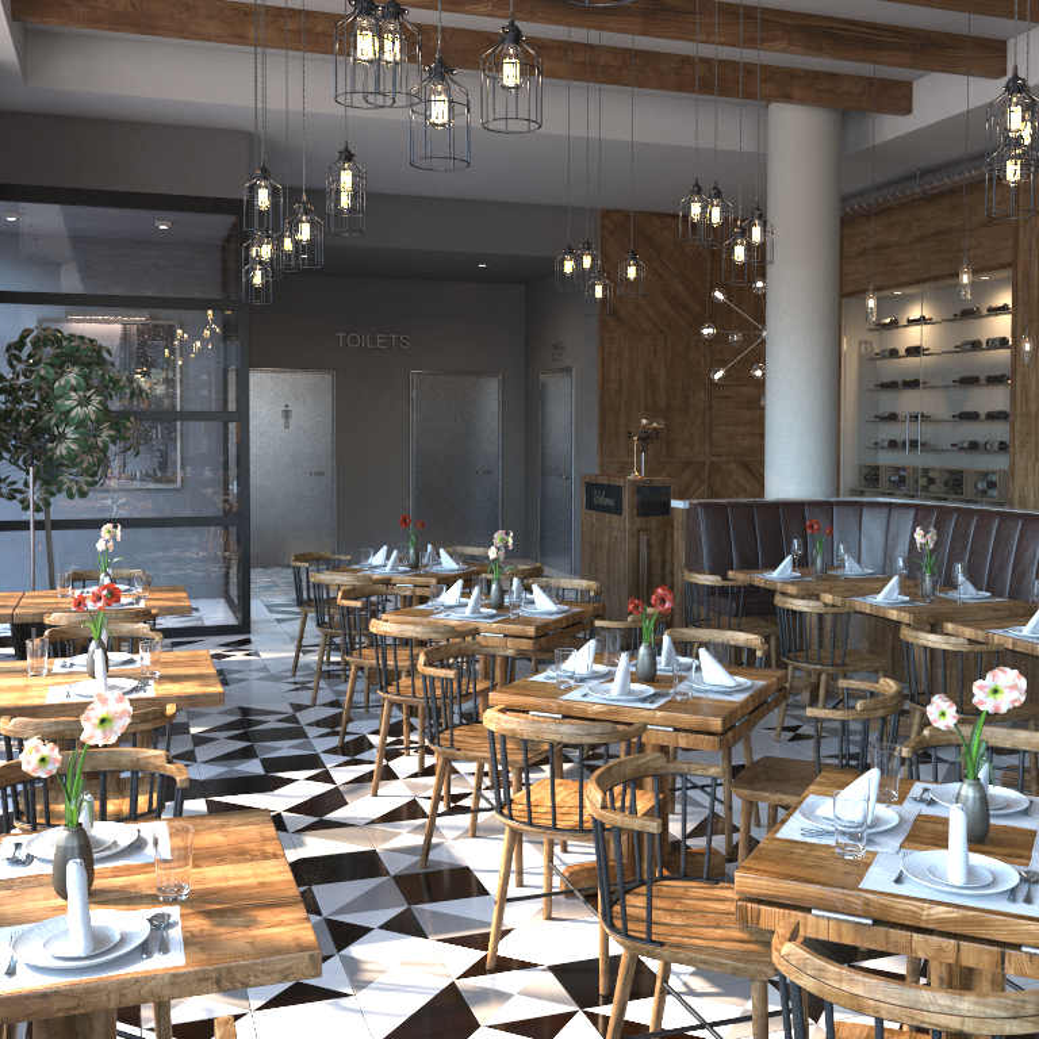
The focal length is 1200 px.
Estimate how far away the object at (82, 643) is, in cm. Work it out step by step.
Opposite edges: (50, 657), (138, 651)
True span ≈ 34.5 cm
Span in the image = sqrt((138 - 50)^2 + (657 - 651)^2) = 88 px
Distance = focal length * true span / span in the image = 1200 * 34.5 / 88 = 470.5 cm
